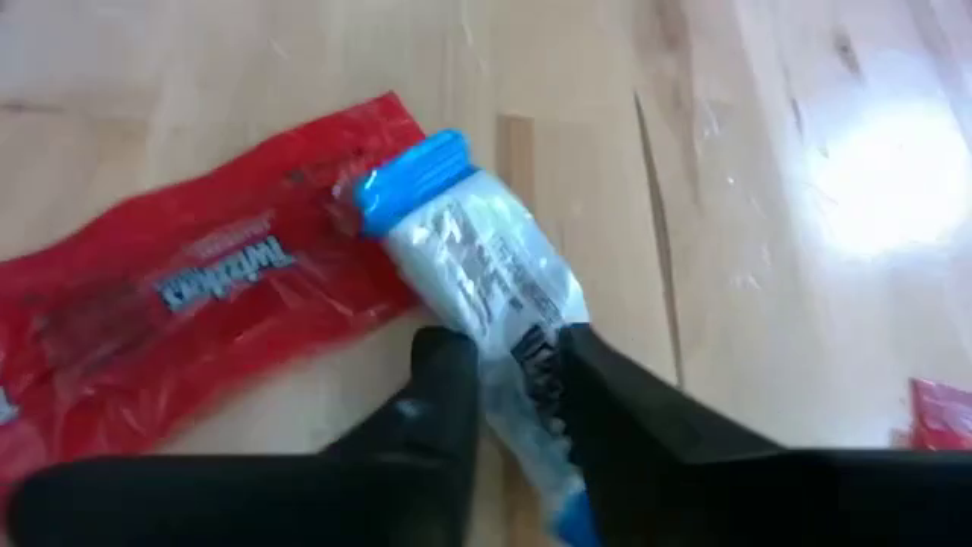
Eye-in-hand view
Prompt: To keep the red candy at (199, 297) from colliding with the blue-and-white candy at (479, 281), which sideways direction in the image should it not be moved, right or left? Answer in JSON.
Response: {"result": "right"}

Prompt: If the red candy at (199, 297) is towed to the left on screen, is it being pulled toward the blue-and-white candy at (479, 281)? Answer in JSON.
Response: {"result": "no"}

